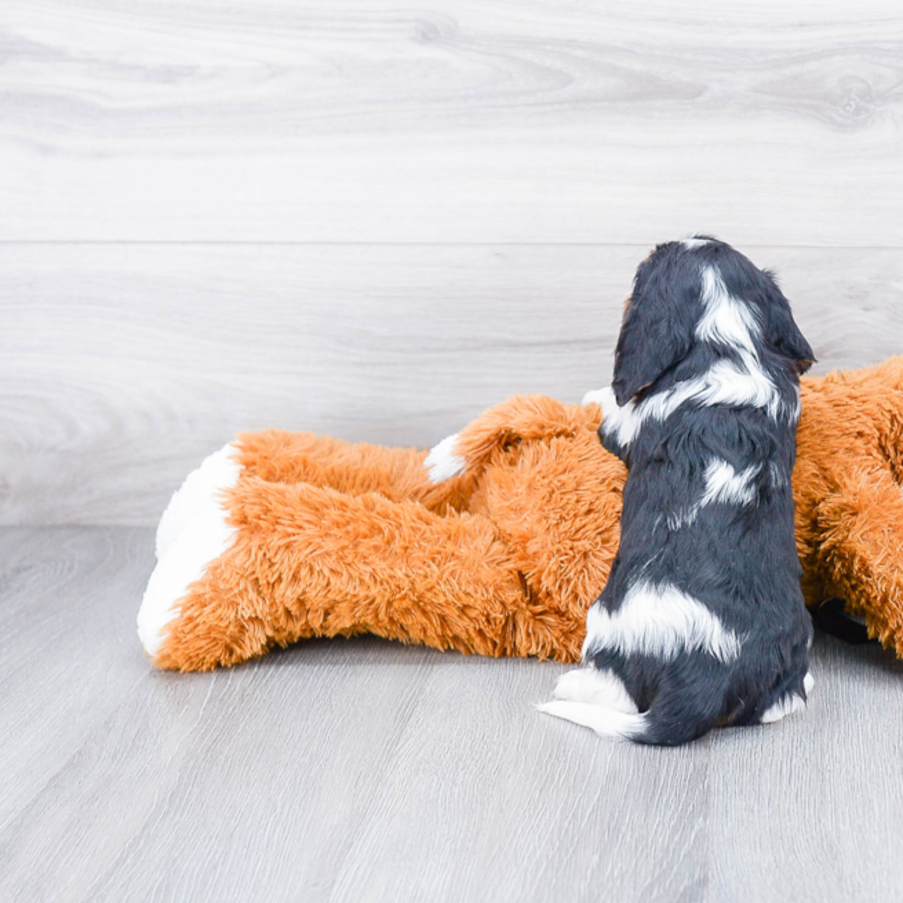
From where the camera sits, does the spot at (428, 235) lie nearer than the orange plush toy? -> no
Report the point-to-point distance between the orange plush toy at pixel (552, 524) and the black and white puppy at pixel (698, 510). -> Around 0.120 m.
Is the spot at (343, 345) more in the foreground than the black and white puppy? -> no
